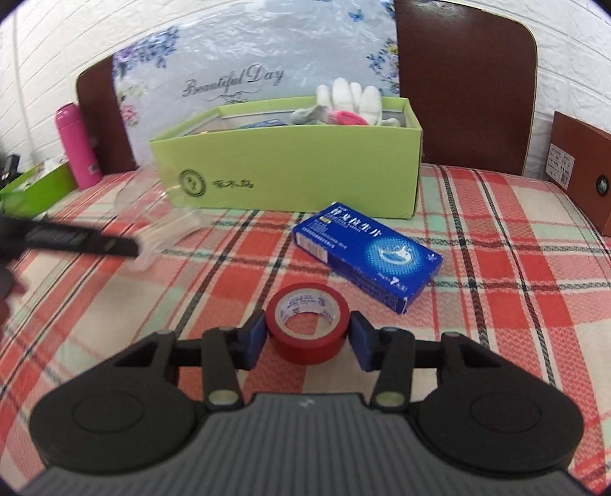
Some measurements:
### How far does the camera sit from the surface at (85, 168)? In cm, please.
45.7 cm

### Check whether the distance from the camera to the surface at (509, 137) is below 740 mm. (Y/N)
Y

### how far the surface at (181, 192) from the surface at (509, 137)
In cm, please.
45.0 cm

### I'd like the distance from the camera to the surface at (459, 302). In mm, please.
179 mm

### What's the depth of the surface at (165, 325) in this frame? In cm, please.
18.2 cm

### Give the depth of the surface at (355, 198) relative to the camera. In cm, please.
25.4 cm

